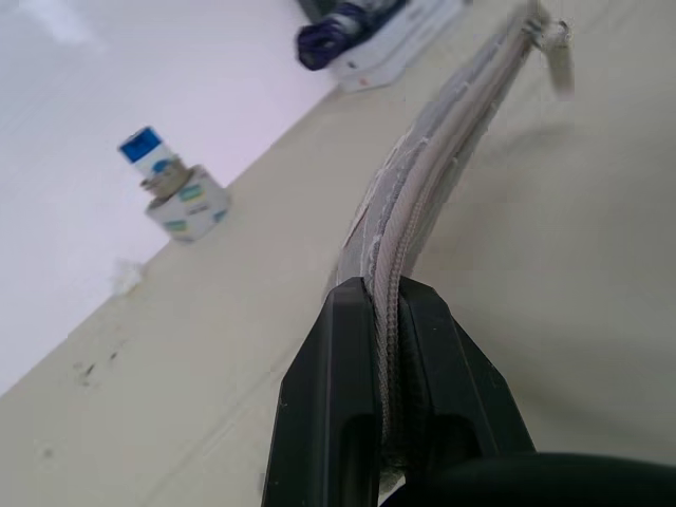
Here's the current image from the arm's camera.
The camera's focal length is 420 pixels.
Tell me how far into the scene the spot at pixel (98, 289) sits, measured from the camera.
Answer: 55.6 cm
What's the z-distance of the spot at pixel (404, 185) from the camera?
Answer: 9.2 cm
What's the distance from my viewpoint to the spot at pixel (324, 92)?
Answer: 63.3 cm
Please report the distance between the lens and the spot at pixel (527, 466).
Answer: 5.0 cm
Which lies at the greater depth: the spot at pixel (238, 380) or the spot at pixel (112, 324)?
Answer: the spot at pixel (112, 324)
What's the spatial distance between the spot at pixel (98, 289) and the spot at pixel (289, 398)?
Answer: 58.5 cm
